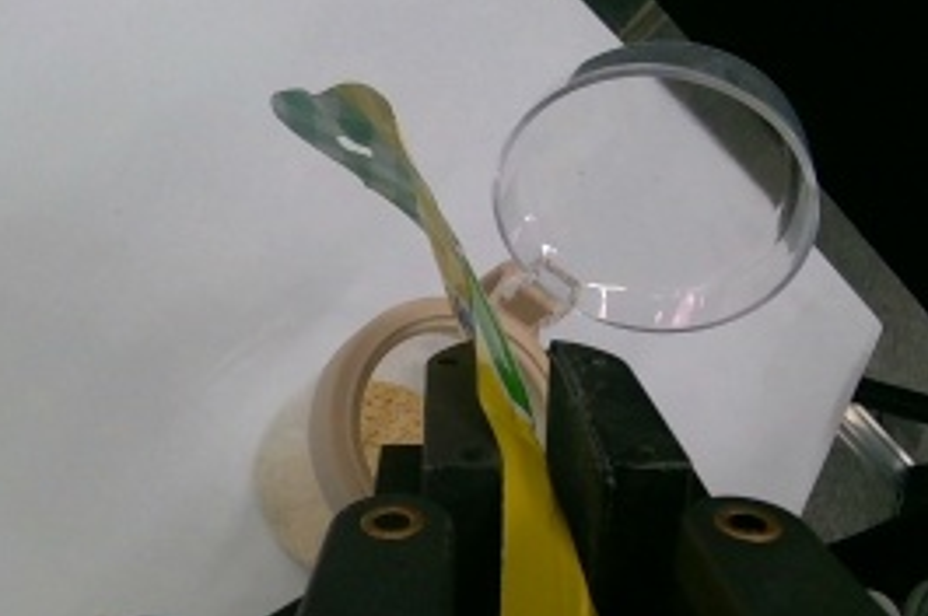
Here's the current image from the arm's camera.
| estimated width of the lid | 7.8 cm |
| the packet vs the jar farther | the jar |
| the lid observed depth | 19.8 cm |
